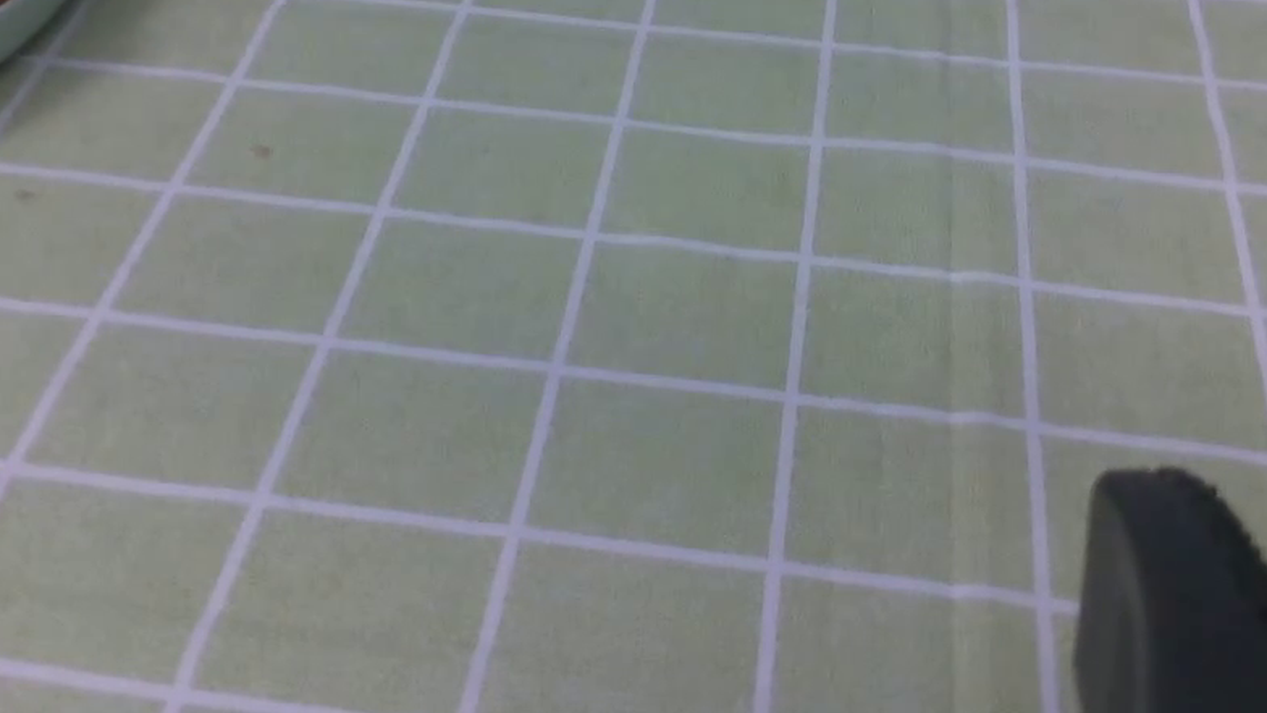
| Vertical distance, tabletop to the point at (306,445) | 0 mm |
